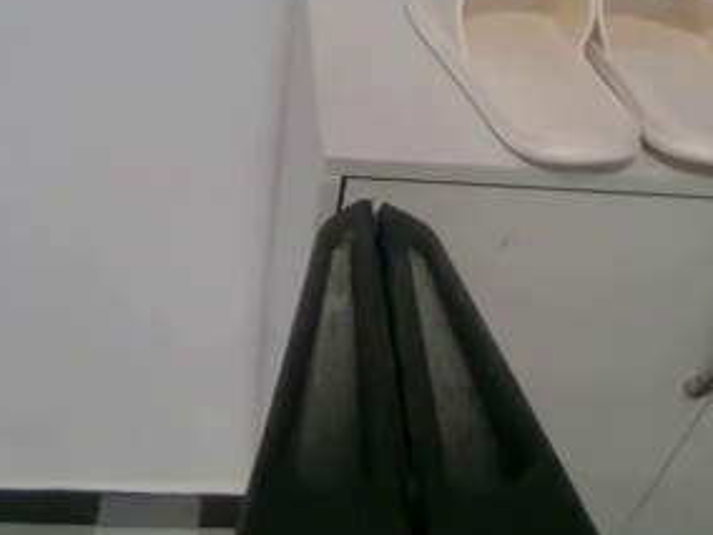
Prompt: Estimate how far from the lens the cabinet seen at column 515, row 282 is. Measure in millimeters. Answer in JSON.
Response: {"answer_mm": 466}

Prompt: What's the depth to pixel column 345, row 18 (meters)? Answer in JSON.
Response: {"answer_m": 0.520}

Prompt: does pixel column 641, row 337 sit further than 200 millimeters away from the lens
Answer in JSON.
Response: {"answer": true}

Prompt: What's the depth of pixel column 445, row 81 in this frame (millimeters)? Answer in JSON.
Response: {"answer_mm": 471}

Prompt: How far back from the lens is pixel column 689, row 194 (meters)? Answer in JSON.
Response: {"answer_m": 0.443}

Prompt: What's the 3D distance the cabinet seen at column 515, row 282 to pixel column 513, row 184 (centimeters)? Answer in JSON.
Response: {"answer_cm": 6.8}

